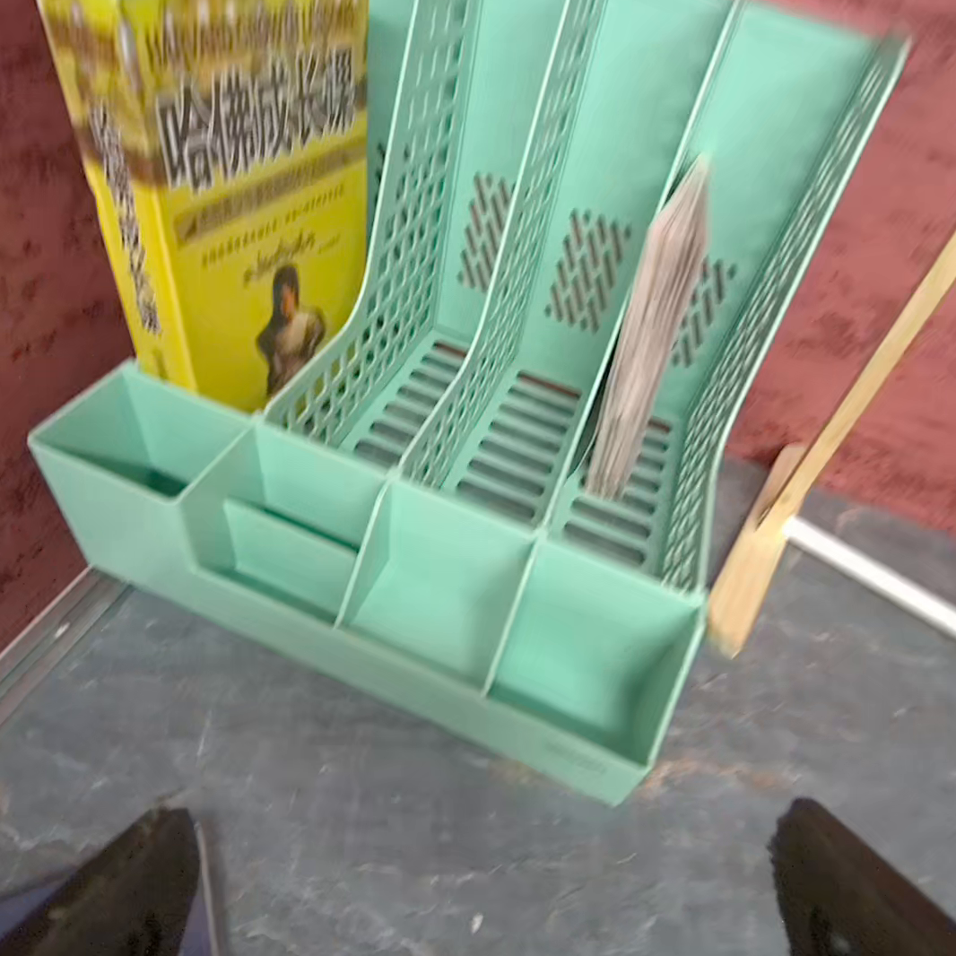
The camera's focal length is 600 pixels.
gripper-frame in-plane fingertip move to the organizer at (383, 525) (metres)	left: 0.051, down: 0.070
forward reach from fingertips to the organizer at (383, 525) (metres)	0.210
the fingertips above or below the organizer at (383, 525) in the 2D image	below
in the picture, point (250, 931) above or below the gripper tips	below
